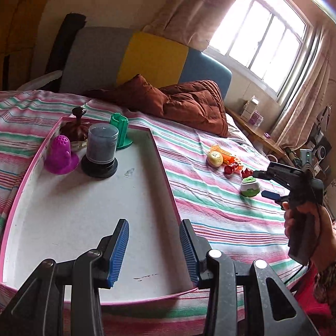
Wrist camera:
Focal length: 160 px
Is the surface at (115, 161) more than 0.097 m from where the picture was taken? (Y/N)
Y

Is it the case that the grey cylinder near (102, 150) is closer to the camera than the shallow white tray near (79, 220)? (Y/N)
N

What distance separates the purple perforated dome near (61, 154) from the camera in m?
I'd say 0.185 m.

